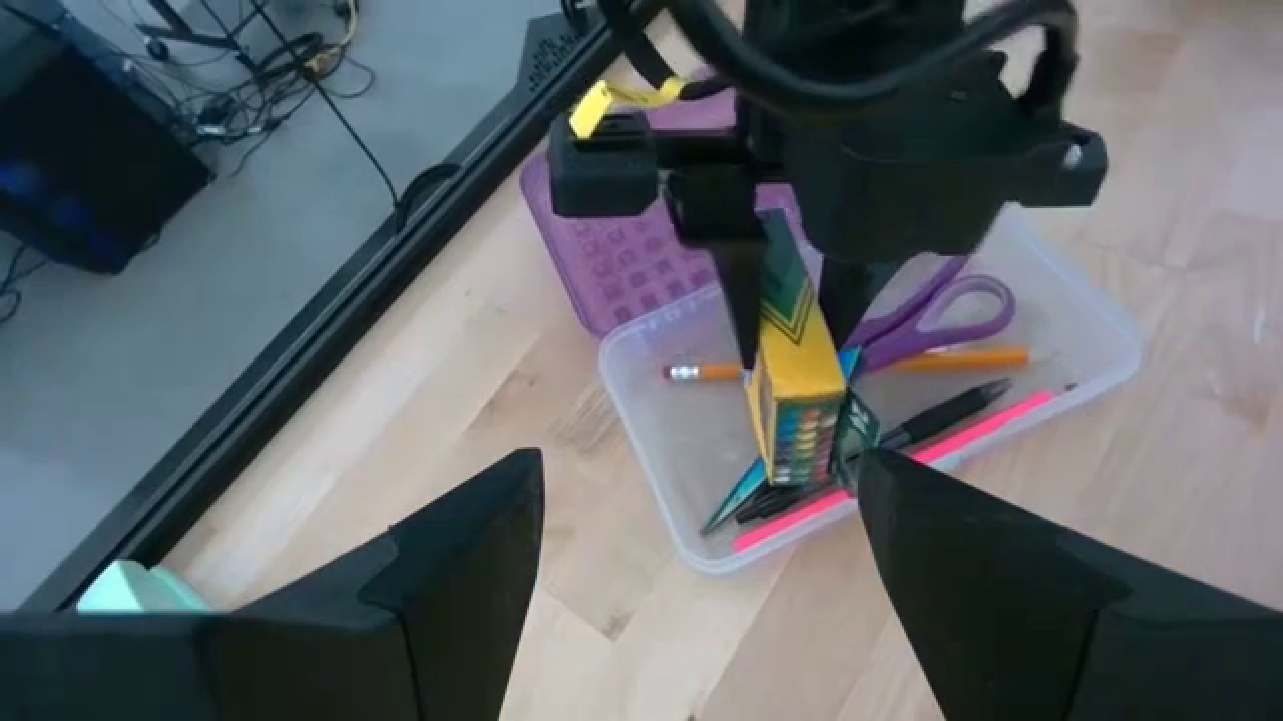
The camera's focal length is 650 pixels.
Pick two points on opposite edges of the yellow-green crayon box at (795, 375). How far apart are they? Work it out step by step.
True span: about 10.3 cm
Opposite edges: (795, 239), (795, 485)
Apparent span = 485 - 239 = 246 px
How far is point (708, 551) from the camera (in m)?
0.301
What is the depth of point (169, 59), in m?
2.639
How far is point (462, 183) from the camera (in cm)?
45.1
